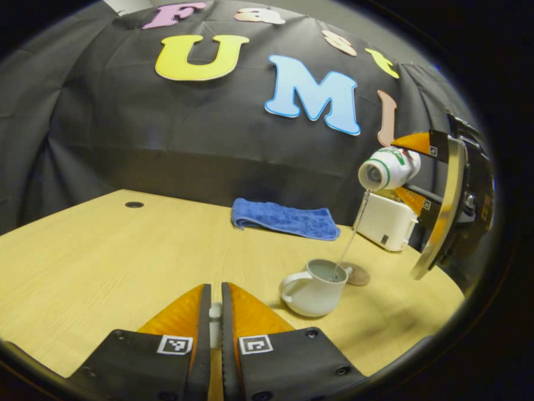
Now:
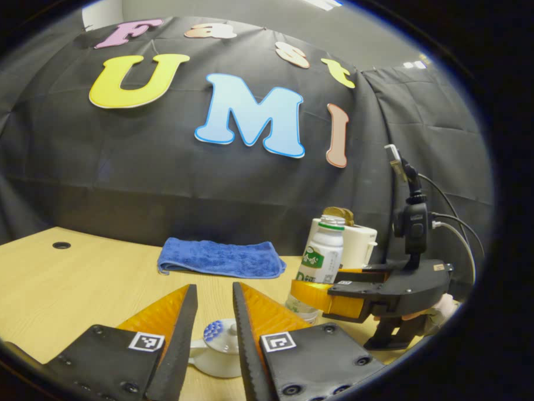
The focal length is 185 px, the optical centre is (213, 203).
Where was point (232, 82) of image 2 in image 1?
[292, 64]
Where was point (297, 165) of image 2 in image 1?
[353, 141]
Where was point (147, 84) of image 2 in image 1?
[214, 60]
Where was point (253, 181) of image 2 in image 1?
[316, 152]
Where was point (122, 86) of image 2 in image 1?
[189, 61]
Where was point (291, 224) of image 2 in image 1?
[346, 193]
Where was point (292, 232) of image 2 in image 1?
[346, 201]
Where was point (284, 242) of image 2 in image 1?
[339, 210]
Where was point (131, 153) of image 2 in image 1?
[205, 121]
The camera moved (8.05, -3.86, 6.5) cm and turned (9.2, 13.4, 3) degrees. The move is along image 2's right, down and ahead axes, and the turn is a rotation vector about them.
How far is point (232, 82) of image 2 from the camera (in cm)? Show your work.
Match in image 1: (292, 64)
Lens distortion: too large to triangulate
Depth: about 53.7 cm
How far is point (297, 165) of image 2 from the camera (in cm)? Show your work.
Match in image 1: (353, 141)
Lens distortion: too large to triangulate
Depth: about 58.7 cm
